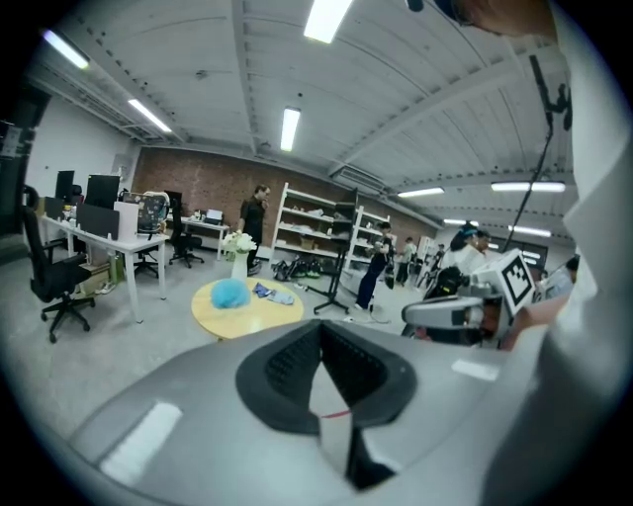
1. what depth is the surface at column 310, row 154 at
3.38 m
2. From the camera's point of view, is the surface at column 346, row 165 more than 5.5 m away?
no
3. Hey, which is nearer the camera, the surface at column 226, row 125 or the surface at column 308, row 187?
the surface at column 226, row 125
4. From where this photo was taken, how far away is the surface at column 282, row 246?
3.45 m
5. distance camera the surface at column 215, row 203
3.38 m
